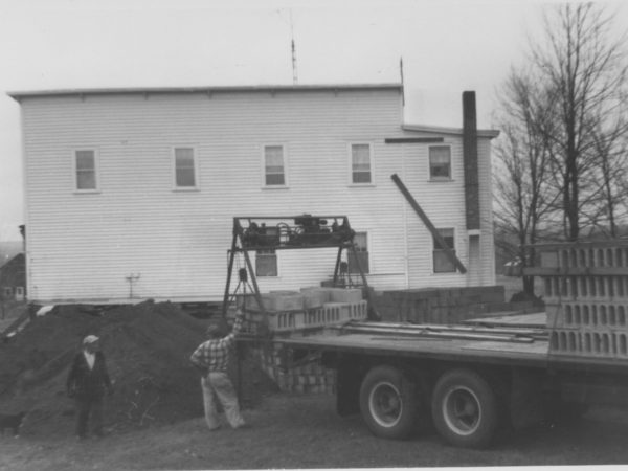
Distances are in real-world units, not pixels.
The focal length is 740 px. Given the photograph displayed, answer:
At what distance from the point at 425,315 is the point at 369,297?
8.28 m

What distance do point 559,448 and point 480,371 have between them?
48.8 inches

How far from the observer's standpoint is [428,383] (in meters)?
9.25

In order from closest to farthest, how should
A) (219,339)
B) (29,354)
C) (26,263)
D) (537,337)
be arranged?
(537,337) < (219,339) < (29,354) < (26,263)

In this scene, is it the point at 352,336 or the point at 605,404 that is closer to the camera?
the point at 605,404

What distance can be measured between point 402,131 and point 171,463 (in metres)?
17.0

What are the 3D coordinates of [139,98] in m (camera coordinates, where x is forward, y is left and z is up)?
(23.88, 5.60, 4.39)

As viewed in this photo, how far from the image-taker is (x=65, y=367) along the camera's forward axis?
43.1 ft

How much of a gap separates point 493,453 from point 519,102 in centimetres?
1755

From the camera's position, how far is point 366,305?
12.4 m

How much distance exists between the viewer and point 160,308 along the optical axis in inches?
627

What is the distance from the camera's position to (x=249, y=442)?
9.78 m

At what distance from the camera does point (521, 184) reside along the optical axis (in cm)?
2494

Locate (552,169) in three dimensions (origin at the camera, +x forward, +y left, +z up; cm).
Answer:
(2267, -726, 203)

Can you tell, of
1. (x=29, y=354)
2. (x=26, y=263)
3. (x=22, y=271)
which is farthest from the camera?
(x=22, y=271)

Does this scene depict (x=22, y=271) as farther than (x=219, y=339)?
Yes

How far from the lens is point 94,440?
10.7 m

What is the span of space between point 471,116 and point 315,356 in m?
15.7

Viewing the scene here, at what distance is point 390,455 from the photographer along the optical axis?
8.66 meters

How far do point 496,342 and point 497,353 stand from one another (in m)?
0.83

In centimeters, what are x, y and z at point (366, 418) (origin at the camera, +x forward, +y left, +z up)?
(972, -69, -239)

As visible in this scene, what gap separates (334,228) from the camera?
12.2 meters

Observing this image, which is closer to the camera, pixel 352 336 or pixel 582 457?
pixel 582 457
